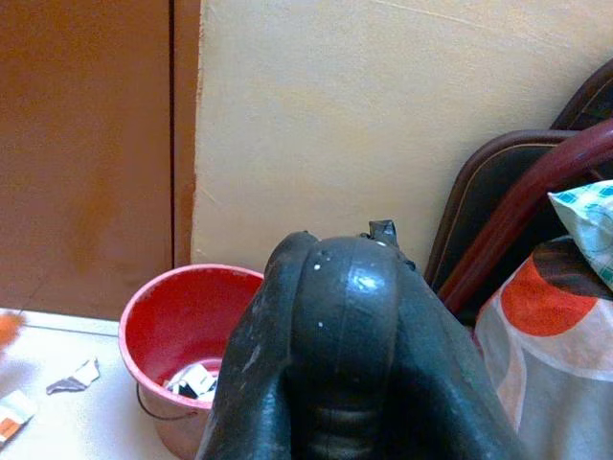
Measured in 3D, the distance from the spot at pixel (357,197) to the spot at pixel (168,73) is 36.2 cm.
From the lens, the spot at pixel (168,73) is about 56.6 cm away.
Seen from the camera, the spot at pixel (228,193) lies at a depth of 69.3 cm.
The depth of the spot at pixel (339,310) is 5.8 cm.
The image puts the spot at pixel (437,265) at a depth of 68.8 cm.
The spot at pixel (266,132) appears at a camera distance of 62.0 cm.
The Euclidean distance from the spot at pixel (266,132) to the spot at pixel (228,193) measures 13.8 cm.
